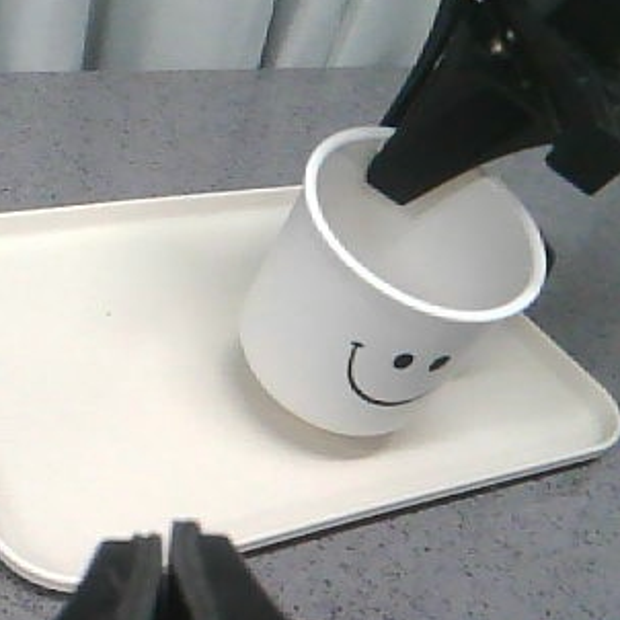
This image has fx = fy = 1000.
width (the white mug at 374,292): 8.0 centimetres
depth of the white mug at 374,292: 34.3 centimetres
